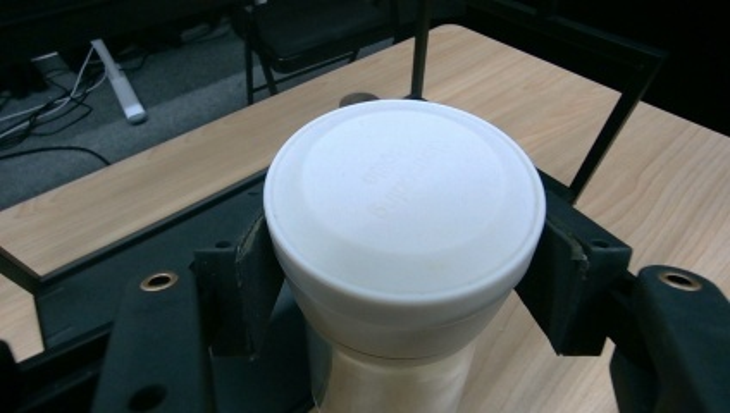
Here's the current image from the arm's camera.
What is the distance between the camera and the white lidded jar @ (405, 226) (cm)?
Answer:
7.2
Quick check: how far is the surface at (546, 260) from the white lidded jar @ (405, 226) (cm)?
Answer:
3.6
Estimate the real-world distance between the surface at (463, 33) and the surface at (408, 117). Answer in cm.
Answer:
51.1
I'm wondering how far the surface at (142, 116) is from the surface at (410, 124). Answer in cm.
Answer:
203.6
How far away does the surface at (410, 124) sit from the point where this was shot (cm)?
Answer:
9.2
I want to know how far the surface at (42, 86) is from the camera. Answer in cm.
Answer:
200.4
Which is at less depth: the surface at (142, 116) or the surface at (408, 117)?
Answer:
surface at (408, 117)
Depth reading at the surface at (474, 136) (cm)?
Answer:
8.9
